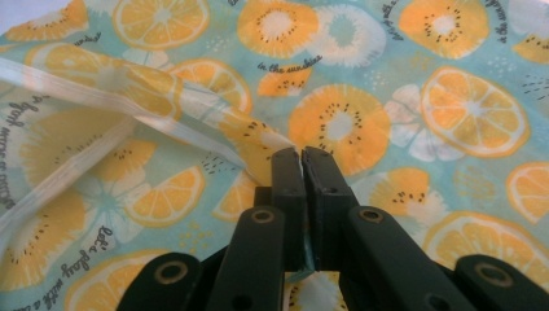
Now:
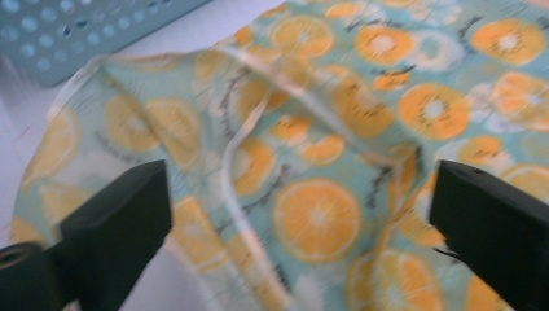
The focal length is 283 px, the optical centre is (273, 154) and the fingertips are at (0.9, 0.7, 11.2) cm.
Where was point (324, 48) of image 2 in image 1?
[193, 31]
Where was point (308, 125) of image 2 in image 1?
[156, 147]
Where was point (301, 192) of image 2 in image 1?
[116, 278]
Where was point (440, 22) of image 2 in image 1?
out of view
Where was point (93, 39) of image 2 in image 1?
out of view
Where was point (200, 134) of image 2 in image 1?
out of view
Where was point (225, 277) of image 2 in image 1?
out of view
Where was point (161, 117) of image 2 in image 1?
out of view
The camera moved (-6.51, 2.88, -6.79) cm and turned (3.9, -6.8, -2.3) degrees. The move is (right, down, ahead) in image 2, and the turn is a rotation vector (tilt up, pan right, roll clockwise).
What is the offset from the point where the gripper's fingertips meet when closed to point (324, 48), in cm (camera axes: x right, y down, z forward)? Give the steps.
Same point in image 1: (193, 31)
Lens distortion: small
Corrected for the turn = (193, 31) rotated by (-3.9, 6.8, 2.3) degrees = (234, 54)
Shift in x = 234 - 324 = -90 px
Pixels from centre = 234 - 273 = -39 px
Depth = (focal length × move right - pixels from centre × move ahead) / shift = (283 × (-6.51) - (-39) × (-6.79)) / (-90) = (-1842.33 - 264.81) / (-90) = -2107.14 / (-90) = 23.4 cm
Right of the camera = (x - centre x) × depth / focal length = (324 - 273) × 23.4 / 283 = 4.2 cm
Down from the camera = (y - centre y) × depth / focal length = (48 - 154) × 23.4 / 283 = -8.8 cm
From the fingertips = (right, down, depth) - fingertips = (4.2, -8.8, 23.4) - (0.9, 0.7, 11.2) = (3.3, -9.5, 12.2) cm
Would the fingertips close on that exact spot? no
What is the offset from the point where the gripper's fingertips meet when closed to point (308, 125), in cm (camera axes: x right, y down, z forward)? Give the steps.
Same point in image 1: (156, 147)
Lens distortion: small
Corrected for the turn = (156, 147) rotated by (-3.9, 6.8, 2.3) degrees = (194, 162)
Shift in x = 194 - 308 = -114 px
Pixels from centre = 194 - 273 = -79 px
Depth = (focal length × move right - pixels from centre × move ahead) / shift = (283 × (-6.51) - (-79) × (-6.79)) / (-114) = (-1842.33 - 536.41) / (-114) = -2378.74 / (-114) = 20.9 cm
Right of the camera = (x - centre x) × depth / focal length = (308 - 273) × 20.9 / 283 = 2.6 cm
Down from the camera = (y - centre y) × depth / focal length = (125 - 154) × 20.9 / 283 = -2.1 cm
From the fingertips = (right, down, depth) - fingertips = (2.6, -2.1, 20.9) - (0.9, 0.7, 11.2) = (1.7, -2.8, 9.7) cm
Would the fingertips close on that exact spot? no
